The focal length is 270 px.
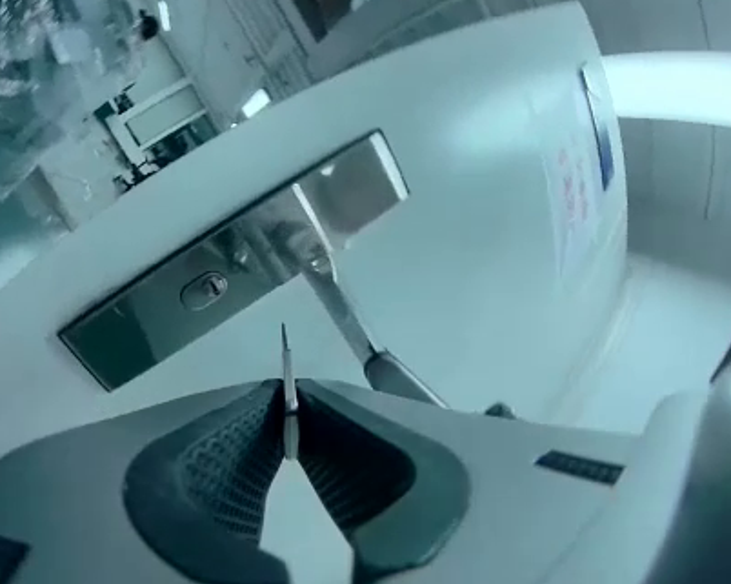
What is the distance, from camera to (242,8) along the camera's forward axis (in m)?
1.469

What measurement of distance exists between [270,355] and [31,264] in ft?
0.737

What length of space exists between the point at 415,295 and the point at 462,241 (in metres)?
0.096

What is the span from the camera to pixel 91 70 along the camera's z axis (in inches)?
13.09

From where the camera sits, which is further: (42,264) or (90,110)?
(90,110)

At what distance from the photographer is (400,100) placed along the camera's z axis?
0.246m

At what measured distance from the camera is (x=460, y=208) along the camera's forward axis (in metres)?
0.334

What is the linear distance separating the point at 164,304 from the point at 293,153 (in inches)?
6.49

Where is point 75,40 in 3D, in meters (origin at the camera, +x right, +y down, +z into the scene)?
(-0.599, -0.551, 0.221)

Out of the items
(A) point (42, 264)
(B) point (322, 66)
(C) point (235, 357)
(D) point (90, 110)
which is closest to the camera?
(A) point (42, 264)

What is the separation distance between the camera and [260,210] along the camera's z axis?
0.644 feet

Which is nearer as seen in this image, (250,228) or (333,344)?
(250,228)

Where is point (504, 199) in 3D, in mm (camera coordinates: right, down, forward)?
(205, -125, 381)

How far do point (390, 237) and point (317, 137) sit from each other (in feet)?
0.408

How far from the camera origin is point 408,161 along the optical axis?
0.889 feet

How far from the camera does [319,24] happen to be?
1.342 m

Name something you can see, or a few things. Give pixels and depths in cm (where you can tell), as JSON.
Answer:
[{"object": "key blade", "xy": [288, 372]}, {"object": "keyhole", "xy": [206, 293], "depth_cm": 19.5}]

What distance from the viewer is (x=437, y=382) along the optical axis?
0.412 metres
